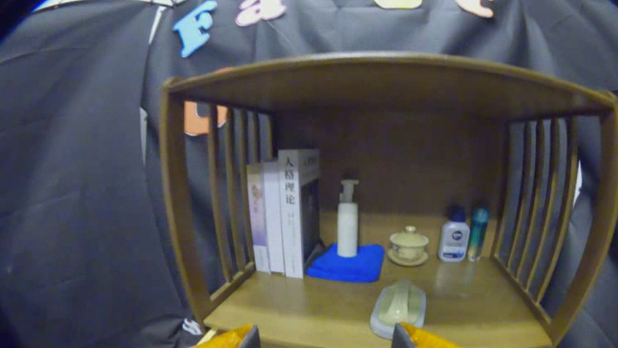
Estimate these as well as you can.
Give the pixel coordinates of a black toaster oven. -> Not in this picture.
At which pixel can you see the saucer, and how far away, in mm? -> column 416, row 261, 494 millimetres
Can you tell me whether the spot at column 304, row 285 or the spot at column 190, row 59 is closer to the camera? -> spot at column 304, row 285
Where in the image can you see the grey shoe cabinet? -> Not visible.
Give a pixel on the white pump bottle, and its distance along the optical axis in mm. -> column 348, row 220, 551 millimetres
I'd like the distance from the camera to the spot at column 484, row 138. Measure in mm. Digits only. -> 499
